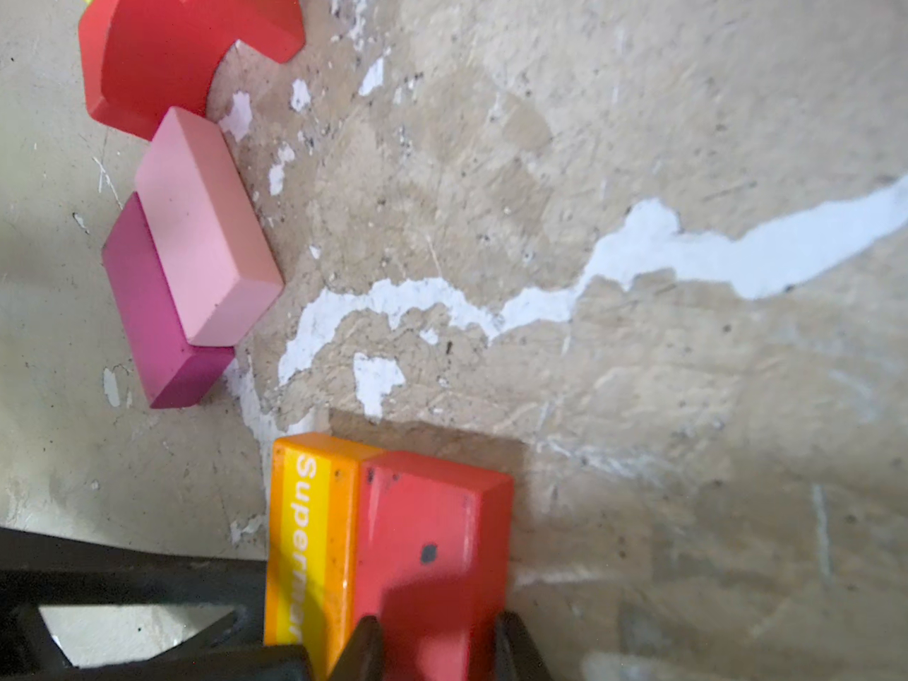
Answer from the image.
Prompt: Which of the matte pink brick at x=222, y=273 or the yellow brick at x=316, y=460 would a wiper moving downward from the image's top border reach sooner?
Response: the matte pink brick

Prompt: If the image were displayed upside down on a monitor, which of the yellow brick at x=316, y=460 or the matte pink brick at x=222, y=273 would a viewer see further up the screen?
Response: the yellow brick

